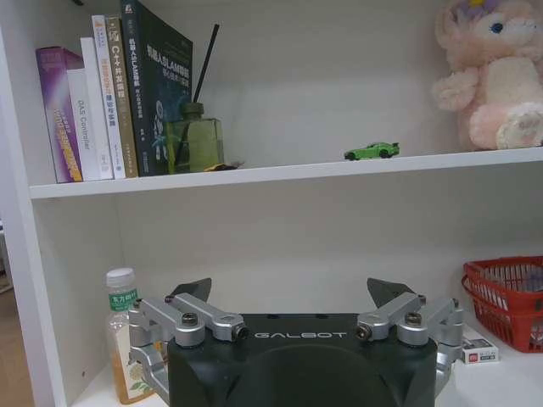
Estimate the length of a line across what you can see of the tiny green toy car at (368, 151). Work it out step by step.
Real size ≈ 8.0 cm
Edges: (344, 153), (398, 149)
Apparent size = √((398 - 344)² + (153 - 149)²) = 54 px
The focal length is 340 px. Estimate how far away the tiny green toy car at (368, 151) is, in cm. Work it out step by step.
Depth = focal length · real size / apparent size = 340 · 8.0 / 54 = 50.4 cm
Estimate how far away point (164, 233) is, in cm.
71.5
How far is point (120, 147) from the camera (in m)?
0.506
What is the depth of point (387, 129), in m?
0.675
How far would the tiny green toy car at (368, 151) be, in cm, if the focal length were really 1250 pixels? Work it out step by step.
Depth = focal length · real size / apparent size = 1250 · 8.0 / 54 = 185.2 cm
